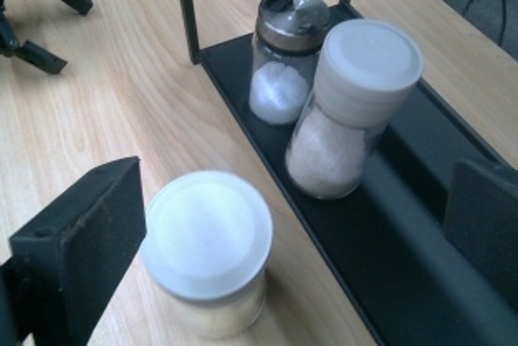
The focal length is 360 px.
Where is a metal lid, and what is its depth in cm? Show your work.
Pixel: (292, 27)
Opposite edges: (259, 16), (328, 25)
Size in the image = sqrt((328 - 259)**2 + (25 - 16)**2) = 70 px
Actual size ~ 4.9 cm
Distance = focal length * actual size / size in the image = 360 * 4.9 / 70 = 25.2 cm
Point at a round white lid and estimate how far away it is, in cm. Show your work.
Pixel: (207, 242)
Opposite edges: (198, 301), (216, 171)
Size in the image = sqrt((216 - 198)**2 + (301 - 171)**2) = 131 px
Actual size ~ 5.5 cm
Distance = focal length * actual size / size in the image = 360 * 5.5 / 131 = 15.1 cm
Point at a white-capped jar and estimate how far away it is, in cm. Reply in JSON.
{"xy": [369, 62], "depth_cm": 19.2}
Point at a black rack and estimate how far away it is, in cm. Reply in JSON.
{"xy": [426, 302], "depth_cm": 25.9}
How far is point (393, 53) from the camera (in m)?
0.196
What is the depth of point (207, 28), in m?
0.412
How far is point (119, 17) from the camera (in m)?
0.414
